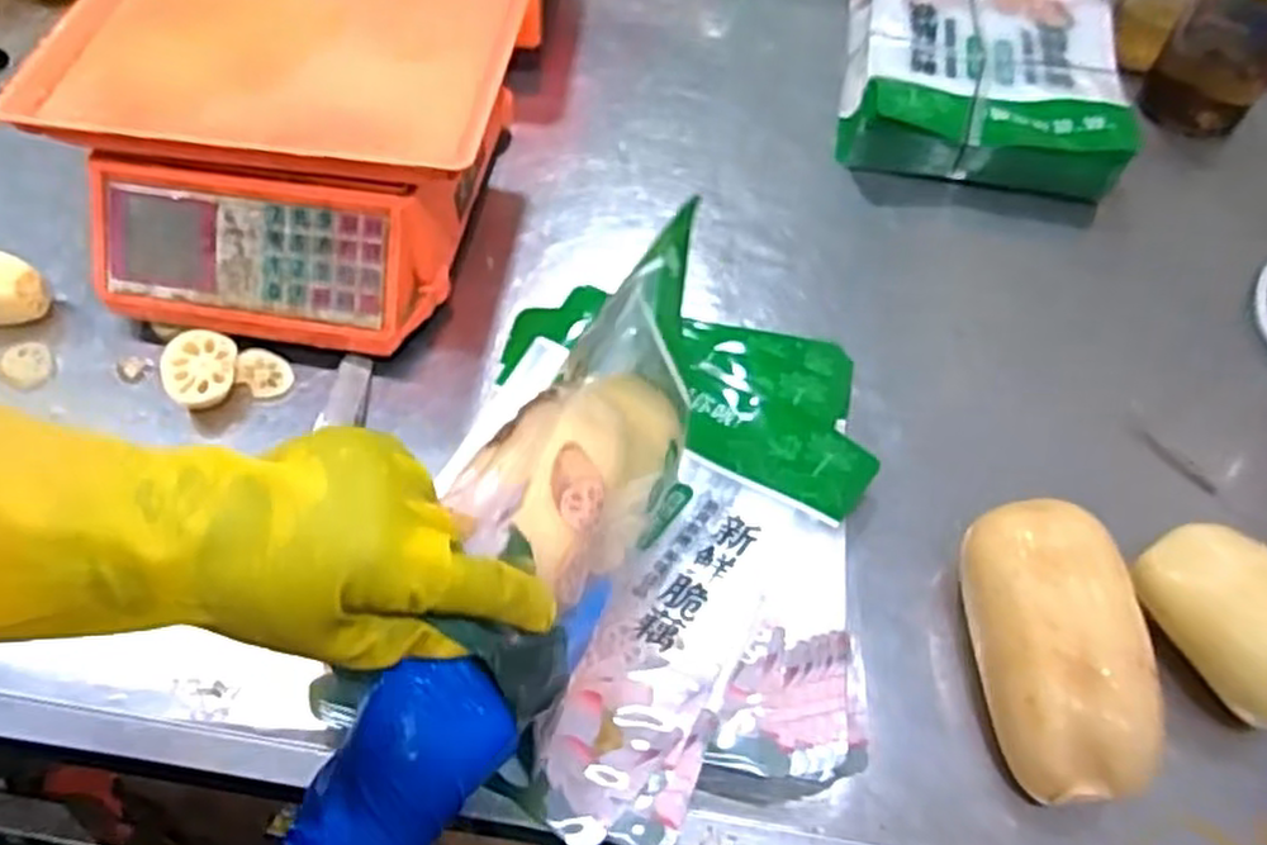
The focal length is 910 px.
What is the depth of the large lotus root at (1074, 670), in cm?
48.0
